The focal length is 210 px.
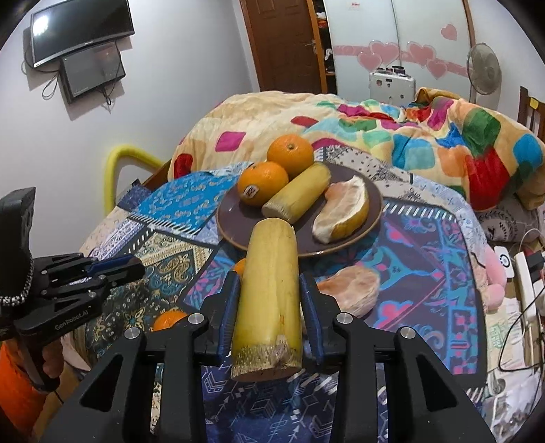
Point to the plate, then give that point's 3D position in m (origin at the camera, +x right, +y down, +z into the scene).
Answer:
(374, 211), at (0.106, -0.010, 0.205)

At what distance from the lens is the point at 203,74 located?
62.43 inches

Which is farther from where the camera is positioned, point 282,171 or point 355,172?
point 355,172

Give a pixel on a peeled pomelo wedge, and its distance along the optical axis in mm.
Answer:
[343,211], 197 mm

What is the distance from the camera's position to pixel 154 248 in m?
0.25

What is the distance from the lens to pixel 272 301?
96 mm

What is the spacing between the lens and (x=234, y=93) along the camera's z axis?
6.926 feet

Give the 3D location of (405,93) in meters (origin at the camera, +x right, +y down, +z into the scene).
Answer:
(0.973, -0.940, 1.136)

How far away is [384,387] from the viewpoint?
9.8 centimetres

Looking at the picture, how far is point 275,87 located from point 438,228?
2.77 metres

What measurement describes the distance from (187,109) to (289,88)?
1.41 metres

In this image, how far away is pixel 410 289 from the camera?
0.15 meters

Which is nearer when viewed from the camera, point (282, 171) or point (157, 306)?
point (157, 306)

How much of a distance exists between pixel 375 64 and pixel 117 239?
2103 mm

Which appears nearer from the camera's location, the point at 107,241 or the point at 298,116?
the point at 107,241

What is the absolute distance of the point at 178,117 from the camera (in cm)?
144.6

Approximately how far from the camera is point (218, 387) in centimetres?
11.6

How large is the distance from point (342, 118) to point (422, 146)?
0.34 metres

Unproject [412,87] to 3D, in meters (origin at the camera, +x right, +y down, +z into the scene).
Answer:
(1.014, -0.972, 1.079)
